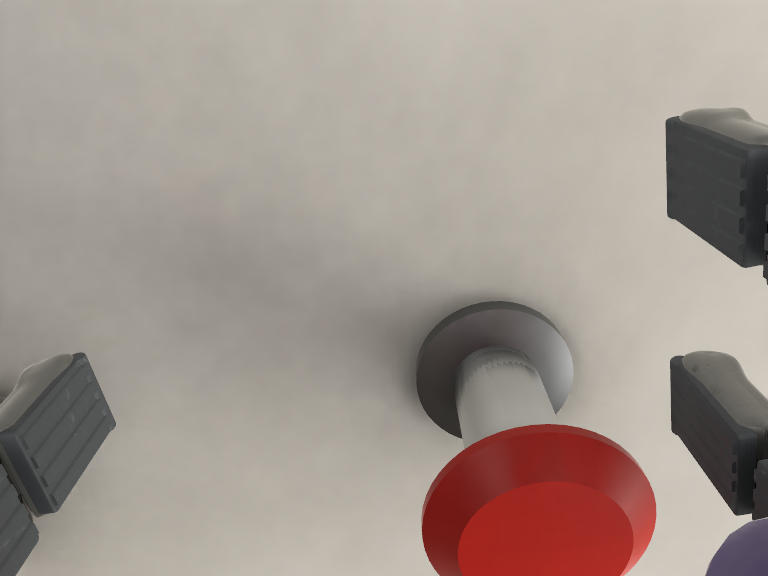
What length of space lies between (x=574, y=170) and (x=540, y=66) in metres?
0.032

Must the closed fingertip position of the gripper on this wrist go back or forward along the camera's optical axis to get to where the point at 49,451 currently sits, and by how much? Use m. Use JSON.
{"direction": "back", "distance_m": 0.019}

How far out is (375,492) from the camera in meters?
0.245

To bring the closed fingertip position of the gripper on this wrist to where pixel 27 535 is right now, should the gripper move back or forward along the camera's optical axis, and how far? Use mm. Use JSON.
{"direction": "back", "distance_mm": 29}

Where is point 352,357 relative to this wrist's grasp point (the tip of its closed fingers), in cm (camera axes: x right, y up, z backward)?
(-0.9, -1.2, -7.4)

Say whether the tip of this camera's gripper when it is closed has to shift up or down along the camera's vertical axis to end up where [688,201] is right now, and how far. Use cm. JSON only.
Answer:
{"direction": "up", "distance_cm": 2.8}

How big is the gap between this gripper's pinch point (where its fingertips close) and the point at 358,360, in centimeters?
7.6

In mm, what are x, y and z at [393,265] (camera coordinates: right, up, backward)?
(3, 7, -207)

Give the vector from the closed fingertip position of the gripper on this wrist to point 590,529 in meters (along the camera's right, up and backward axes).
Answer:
(0.049, -0.043, -0.002)

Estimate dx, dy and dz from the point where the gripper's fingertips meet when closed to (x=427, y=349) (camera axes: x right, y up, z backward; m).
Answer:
(0.016, -0.008, -0.066)

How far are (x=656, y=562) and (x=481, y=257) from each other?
0.498 feet

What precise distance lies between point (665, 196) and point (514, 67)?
61 mm

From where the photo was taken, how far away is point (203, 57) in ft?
0.593

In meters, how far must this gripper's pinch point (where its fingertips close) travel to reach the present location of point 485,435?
0.049

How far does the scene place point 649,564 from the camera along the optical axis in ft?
0.854

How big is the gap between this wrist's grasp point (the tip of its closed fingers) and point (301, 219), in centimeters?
6.7

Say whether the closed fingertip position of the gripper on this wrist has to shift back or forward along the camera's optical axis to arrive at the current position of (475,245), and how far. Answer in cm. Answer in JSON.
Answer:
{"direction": "forward", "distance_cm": 5.8}

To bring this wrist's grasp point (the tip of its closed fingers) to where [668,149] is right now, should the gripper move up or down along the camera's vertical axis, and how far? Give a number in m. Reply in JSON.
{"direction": "up", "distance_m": 0.038}

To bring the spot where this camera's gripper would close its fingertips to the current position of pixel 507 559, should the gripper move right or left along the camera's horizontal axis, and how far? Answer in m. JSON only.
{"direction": "right", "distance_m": 0.031}

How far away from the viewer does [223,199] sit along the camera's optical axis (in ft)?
0.648
